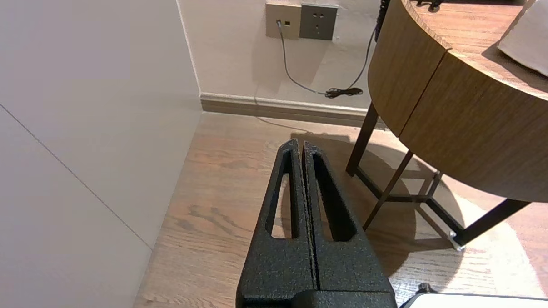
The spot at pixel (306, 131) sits 1.172 metres from the camera.
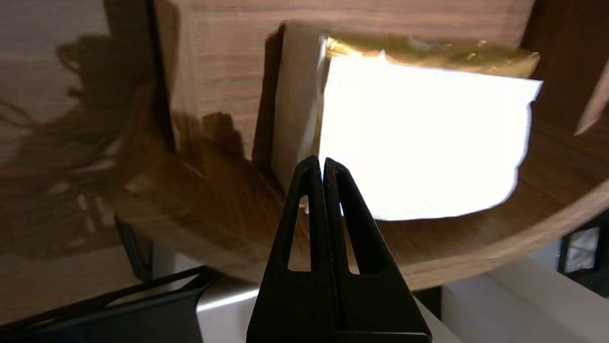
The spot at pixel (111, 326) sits 0.255 metres from the camera.
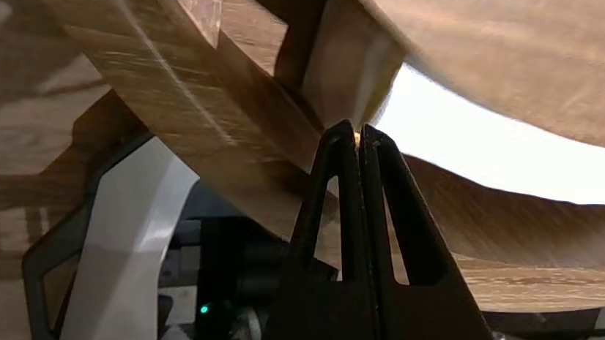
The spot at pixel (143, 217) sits 0.523 metres from the camera.
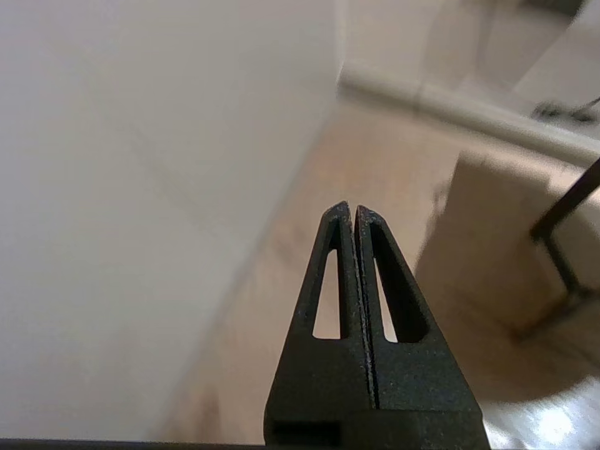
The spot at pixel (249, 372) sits 0.862 metres from the camera.
